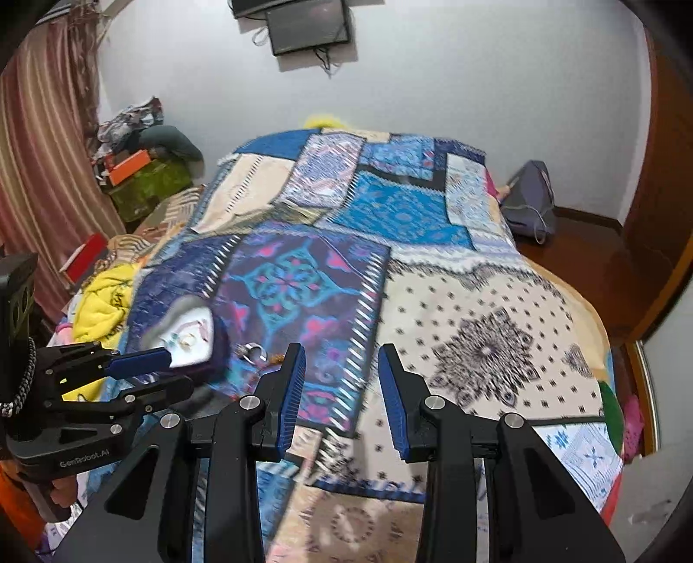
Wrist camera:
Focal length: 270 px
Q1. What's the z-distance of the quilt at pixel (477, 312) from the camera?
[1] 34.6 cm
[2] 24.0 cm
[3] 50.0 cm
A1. 2

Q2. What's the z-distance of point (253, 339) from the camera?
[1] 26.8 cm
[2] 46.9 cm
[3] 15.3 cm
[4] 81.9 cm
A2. 1

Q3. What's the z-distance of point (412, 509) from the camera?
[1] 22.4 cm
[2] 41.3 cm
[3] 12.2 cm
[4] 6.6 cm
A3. 3

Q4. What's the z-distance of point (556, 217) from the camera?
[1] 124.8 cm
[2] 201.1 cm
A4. 1

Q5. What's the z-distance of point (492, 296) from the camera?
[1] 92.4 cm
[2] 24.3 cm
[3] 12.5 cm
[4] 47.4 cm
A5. 2

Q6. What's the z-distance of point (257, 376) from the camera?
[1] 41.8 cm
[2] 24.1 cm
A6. 2

